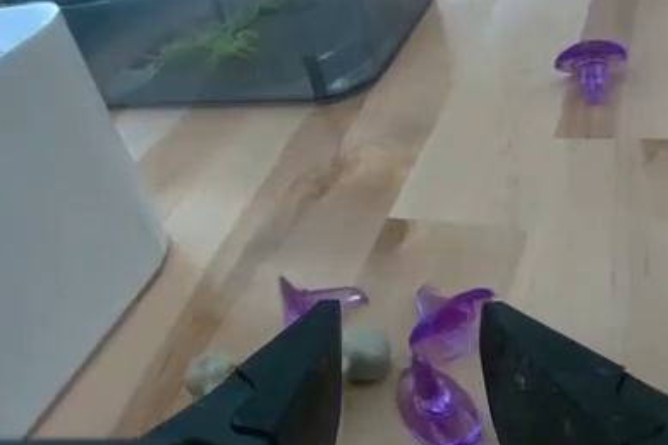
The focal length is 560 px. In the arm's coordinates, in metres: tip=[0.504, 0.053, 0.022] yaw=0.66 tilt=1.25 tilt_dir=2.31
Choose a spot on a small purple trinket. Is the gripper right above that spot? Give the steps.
Small purple trinket: at (588, 59)
Spot straight below the gripper: (425, 369)
Offset right in the image: about 0.069 m
Offset up in the image: about 0.118 m
Image right, in the arm's axes = (cos(yaw), sin(yaw)) = (cos(0.66), sin(0.66)) = (0.790, 0.613)
Image up, in the arm's axes = (-sin(yaw), cos(yaw)) = (-0.613, 0.790)
Move = offset right * image right + offset up * image up = 0.069 * (0.790, 0.613) + 0.118 * (-0.613, 0.790) = (-0.018, 0.136) m
Goal = tip + move = (0.504, 0.053) + (-0.018, 0.136) = (0.486, 0.189) m
Distance to move = sqrt((-0.018)^2 + 0.136^2) = 0.137 m
Lined up (within 0.02 m)? 0.137 >= 0.02, so no
